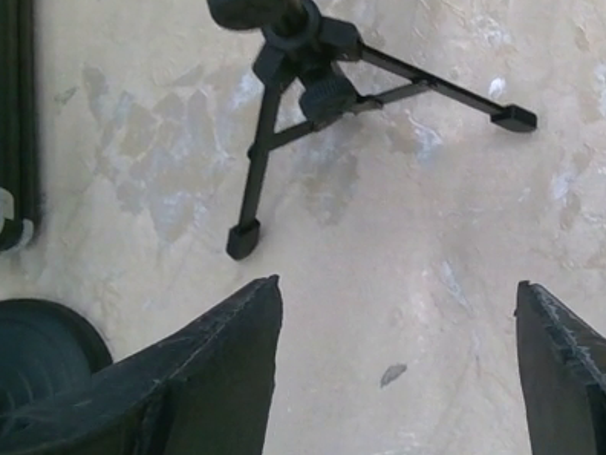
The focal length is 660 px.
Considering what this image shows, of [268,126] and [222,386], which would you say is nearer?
[222,386]

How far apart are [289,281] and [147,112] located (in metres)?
0.12

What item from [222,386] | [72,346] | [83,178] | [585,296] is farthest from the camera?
[83,178]

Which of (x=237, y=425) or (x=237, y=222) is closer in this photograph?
(x=237, y=425)

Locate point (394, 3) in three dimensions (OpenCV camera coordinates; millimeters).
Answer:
(49, -120, 343)

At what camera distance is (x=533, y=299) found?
5.00 inches

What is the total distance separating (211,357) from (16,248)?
30.6 cm

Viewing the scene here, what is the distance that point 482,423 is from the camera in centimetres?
29.1

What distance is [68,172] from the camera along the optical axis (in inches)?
15.05

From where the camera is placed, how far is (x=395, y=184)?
0.33 metres

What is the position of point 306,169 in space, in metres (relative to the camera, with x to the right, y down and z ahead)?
(0.003, -0.030, 0.340)

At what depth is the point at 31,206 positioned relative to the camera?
0.37 meters

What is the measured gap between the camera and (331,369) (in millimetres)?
318

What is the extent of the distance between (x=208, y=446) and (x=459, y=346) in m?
0.21

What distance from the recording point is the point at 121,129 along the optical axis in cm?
37.7

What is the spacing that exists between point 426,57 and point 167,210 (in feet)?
0.51

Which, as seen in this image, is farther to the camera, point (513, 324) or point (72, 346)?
point (72, 346)

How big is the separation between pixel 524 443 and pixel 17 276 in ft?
0.89

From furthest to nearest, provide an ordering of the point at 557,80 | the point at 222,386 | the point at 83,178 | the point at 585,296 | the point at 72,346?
the point at 83,178, the point at 72,346, the point at 557,80, the point at 585,296, the point at 222,386

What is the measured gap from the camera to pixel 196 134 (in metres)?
0.36

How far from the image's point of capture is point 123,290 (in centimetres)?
35.8

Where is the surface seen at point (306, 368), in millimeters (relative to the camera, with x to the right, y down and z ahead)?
(3, 66, 322)

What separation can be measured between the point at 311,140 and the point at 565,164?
0.13 m
